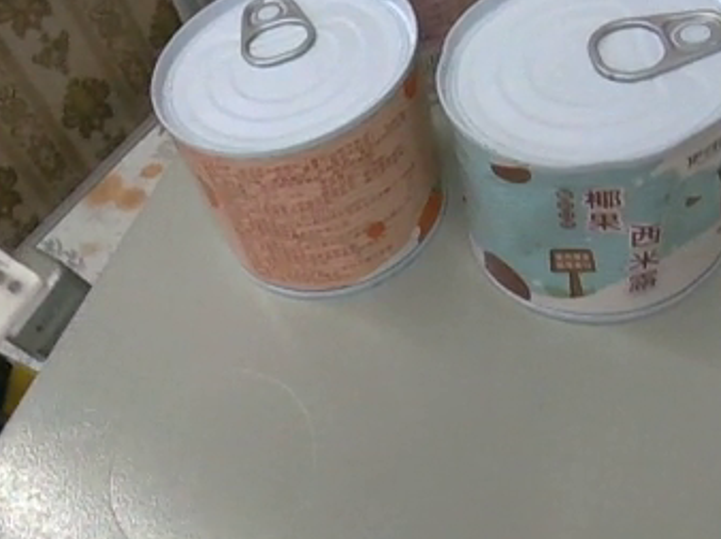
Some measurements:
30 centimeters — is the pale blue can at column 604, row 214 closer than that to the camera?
yes
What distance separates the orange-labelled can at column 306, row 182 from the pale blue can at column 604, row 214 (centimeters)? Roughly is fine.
~7 centimeters
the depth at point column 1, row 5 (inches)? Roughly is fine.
~31 inches
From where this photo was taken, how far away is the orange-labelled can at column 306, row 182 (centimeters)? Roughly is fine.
~22 centimeters
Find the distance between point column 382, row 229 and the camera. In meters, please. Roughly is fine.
~0.24 meters
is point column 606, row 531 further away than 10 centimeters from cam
yes
